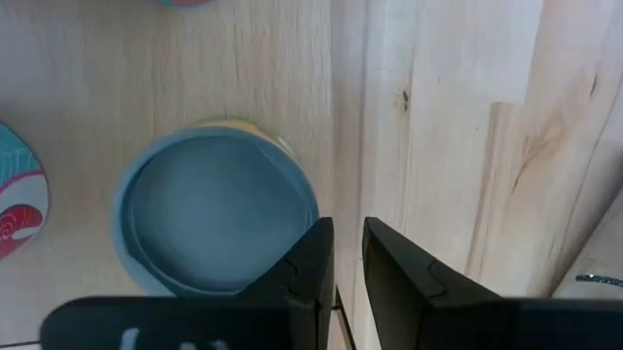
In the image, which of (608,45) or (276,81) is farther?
(608,45)

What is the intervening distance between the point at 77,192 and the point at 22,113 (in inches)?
1.39

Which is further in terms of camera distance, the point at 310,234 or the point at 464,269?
the point at 464,269

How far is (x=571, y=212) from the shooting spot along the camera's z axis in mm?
220

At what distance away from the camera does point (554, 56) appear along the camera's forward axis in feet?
0.608

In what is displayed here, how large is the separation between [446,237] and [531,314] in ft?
0.630

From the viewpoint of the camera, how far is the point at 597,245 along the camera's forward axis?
211 millimetres

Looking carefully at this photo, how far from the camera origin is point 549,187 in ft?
0.693

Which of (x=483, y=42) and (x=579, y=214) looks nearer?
(x=483, y=42)

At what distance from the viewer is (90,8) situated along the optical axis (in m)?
0.120

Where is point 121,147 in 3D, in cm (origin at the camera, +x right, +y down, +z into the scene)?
(-7.8, -1.1, 13.6)

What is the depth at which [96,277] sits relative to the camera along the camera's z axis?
0.153m

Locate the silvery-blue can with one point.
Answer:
[216,212]

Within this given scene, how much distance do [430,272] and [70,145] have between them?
143 mm

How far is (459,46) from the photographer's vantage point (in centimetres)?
17.7

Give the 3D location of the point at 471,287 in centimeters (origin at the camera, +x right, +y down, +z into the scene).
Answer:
(3.0, 2.2, 6.2)

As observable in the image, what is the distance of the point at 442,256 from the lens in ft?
0.712

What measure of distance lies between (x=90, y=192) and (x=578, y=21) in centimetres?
26.4
